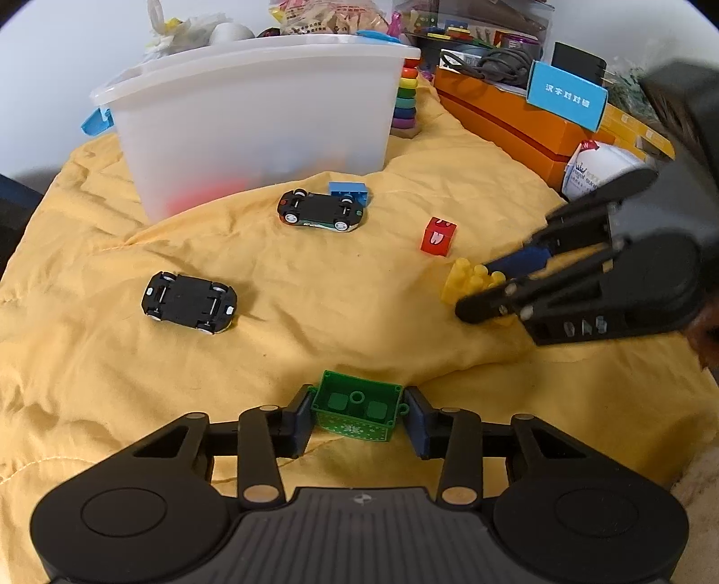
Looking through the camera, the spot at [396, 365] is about 6.6 in away.
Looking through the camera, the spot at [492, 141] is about 15.7 in away.
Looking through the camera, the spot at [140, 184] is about 8.1 in away.
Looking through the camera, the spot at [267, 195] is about 9.5 in away.
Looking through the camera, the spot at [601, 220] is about 5.4 in away.
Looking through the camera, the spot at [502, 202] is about 11.2 in away.
